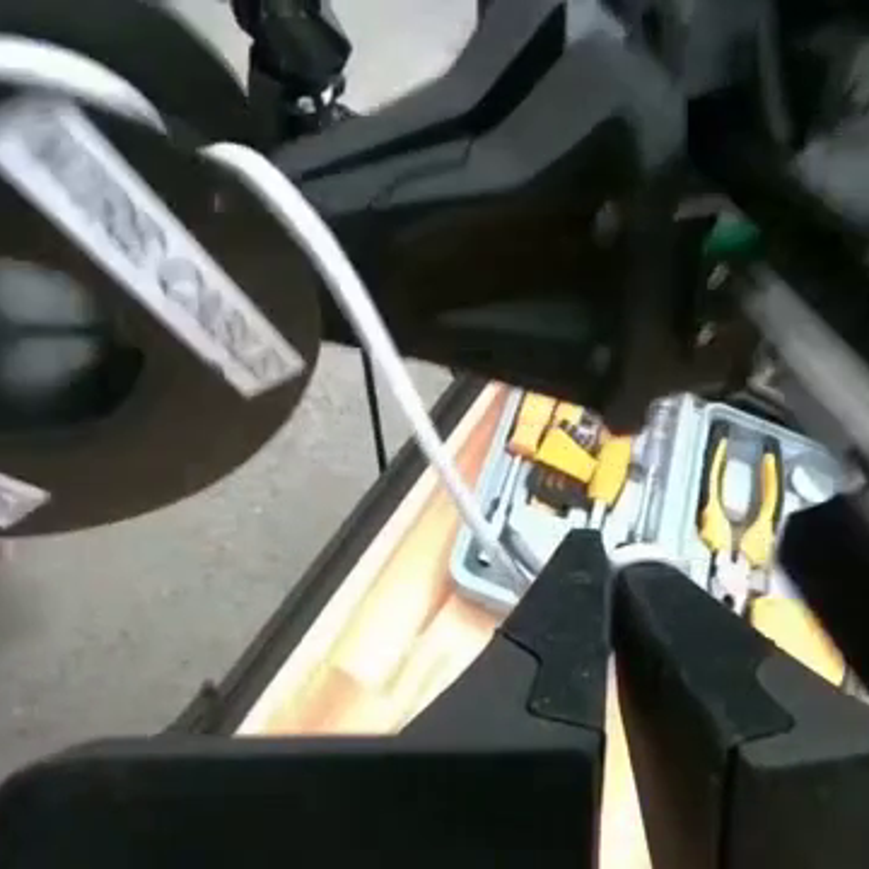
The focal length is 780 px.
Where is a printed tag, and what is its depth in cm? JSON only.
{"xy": [42, 143], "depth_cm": 7.1}
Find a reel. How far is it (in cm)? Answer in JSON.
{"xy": [42, 290], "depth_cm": 8.6}
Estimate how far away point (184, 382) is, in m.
0.093
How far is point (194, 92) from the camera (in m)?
0.097
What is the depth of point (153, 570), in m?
1.132
